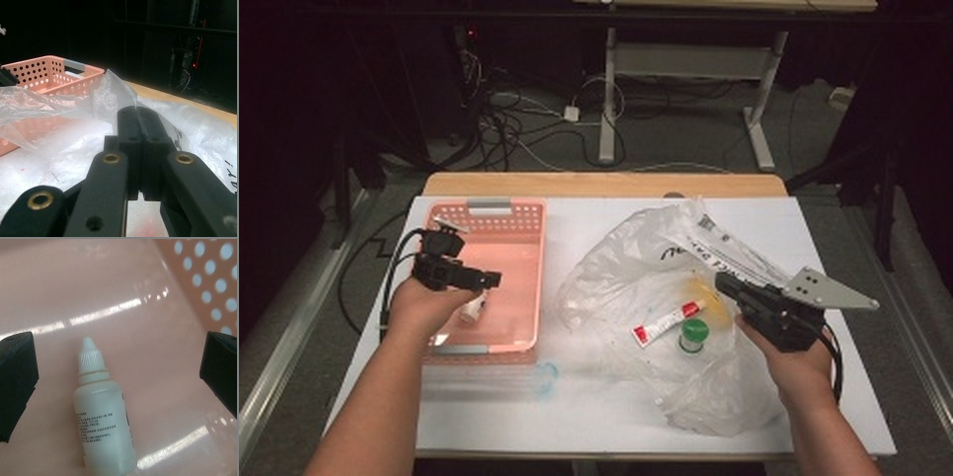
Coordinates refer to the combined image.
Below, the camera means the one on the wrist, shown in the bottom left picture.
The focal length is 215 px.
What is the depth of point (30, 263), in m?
0.164
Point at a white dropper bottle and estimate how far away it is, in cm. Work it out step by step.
Location: (103, 412)
Endpoints: (75, 412), (125, 402)
Apparent size = sqrt((125 - 75)**2 + (412 - 402)**2) = 51 px
Physical size ~ 3.0 cm
Depth = focal length * physical size / apparent size = 215 * 3.0 / 51 = 12.6 cm
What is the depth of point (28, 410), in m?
0.143
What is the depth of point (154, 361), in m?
0.164
